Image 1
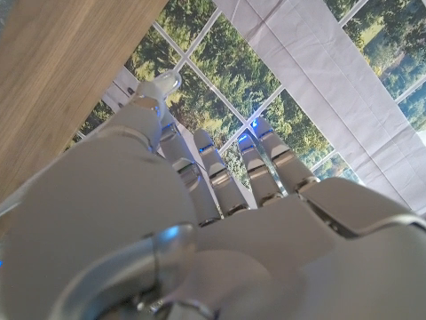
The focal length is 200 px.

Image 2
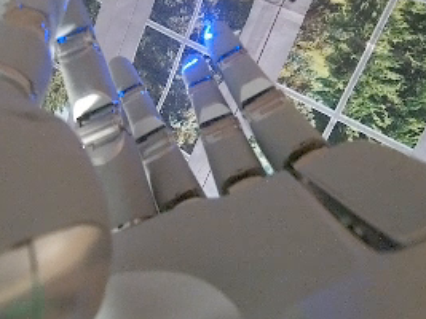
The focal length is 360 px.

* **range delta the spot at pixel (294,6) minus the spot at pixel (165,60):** -128 mm
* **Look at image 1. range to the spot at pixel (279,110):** 452 mm
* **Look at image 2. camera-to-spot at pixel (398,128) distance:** 563 mm
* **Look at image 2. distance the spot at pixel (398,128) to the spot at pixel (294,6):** 247 mm
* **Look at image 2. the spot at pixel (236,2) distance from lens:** 666 mm
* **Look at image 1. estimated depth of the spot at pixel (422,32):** 350 mm
